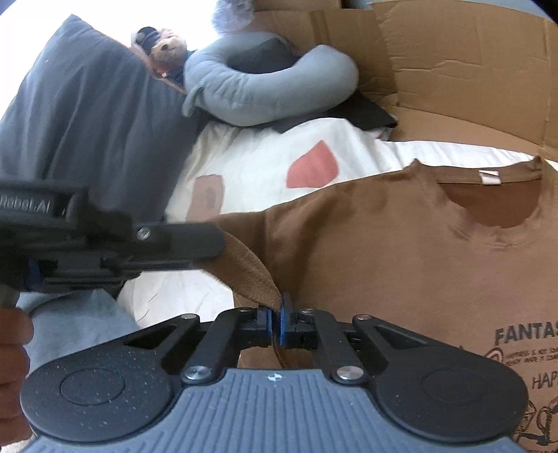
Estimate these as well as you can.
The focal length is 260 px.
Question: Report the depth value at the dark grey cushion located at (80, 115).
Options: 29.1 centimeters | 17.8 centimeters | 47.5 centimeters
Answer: 29.1 centimeters

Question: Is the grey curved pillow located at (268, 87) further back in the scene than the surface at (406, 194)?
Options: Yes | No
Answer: Yes

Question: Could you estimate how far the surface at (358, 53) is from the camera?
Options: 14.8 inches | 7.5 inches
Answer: 14.8 inches

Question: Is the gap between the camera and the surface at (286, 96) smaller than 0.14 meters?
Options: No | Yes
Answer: No

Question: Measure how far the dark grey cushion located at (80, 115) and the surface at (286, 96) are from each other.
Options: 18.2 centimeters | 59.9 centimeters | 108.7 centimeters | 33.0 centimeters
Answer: 33.0 centimeters

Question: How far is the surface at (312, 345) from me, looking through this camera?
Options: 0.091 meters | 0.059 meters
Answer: 0.091 meters

